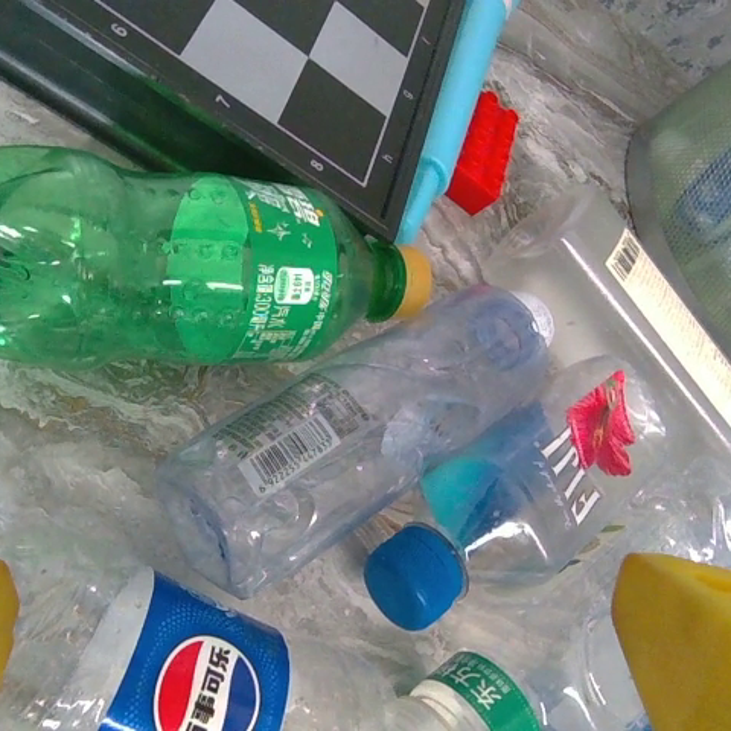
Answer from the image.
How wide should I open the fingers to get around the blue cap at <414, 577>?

1.3 inches or so.

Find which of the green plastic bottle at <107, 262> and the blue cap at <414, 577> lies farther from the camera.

The blue cap is deeper.

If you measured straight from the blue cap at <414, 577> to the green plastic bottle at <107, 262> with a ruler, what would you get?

Somewhere around 5.3 inches.

